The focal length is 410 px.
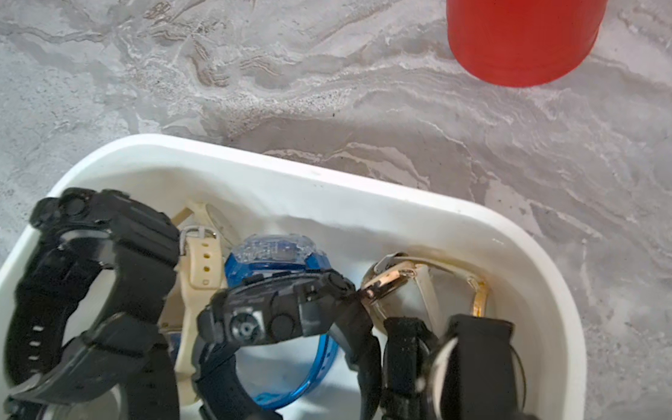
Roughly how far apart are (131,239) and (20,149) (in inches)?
9.73

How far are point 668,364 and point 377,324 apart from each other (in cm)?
13.0

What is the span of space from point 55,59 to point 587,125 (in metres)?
0.42

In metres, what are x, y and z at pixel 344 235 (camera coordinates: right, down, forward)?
(0.005, 0.011, 0.200)

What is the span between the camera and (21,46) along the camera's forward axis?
0.41 metres

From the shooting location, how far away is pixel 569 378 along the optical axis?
0.378 ft

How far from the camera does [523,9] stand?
0.612ft

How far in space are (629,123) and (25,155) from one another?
422 mm

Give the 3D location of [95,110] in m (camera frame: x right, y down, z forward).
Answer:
(-0.182, -0.072, 0.344)

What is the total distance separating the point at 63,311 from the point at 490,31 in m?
0.24

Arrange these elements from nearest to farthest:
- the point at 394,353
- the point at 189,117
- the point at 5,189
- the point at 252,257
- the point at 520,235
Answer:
1. the point at 520,235
2. the point at 394,353
3. the point at 252,257
4. the point at 189,117
5. the point at 5,189

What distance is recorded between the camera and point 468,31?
0.22 m

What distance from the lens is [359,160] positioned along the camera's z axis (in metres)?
0.25

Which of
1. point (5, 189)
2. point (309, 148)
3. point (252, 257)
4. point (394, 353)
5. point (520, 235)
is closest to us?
point (520, 235)

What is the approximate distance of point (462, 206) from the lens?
5.85 inches

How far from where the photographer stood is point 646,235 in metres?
0.18

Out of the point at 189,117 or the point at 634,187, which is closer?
the point at 634,187

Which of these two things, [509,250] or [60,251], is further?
[60,251]

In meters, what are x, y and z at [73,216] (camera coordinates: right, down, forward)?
(-0.104, 0.003, 0.181)

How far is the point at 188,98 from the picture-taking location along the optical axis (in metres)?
0.32

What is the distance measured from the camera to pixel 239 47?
320 millimetres

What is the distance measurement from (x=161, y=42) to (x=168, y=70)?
0.03 m

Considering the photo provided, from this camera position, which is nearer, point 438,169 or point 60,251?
point 60,251
